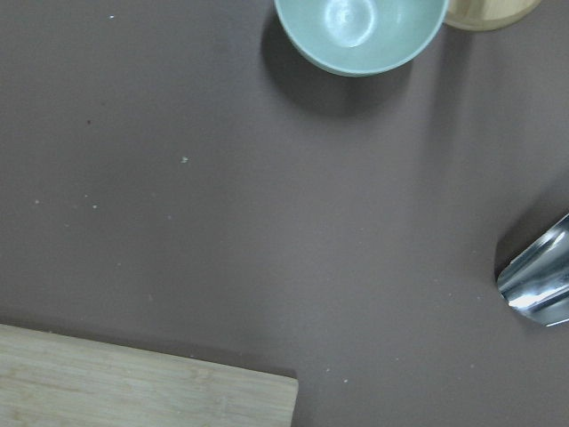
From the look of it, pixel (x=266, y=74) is 36.4 cm from the camera.
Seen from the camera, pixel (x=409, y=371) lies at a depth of 37.9 cm.
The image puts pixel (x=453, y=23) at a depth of 36.7 cm.
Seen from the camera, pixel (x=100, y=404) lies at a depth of 35.5 cm.
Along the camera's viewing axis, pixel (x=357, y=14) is 36.0 cm out.
